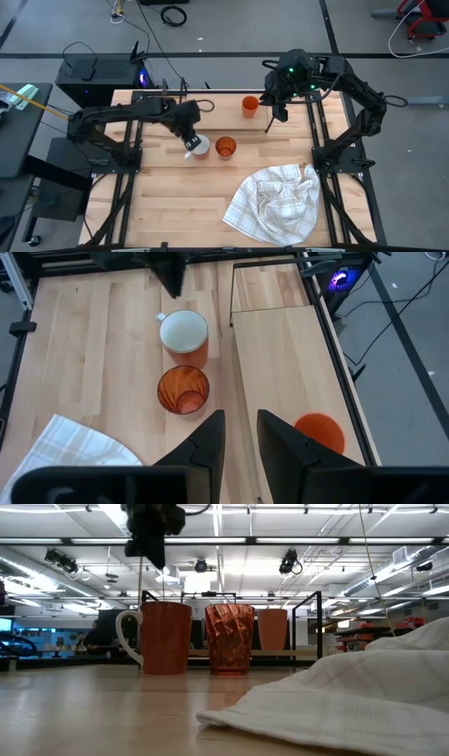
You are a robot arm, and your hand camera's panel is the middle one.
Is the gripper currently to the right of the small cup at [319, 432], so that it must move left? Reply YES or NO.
NO
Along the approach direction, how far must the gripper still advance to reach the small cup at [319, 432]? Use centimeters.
22.5
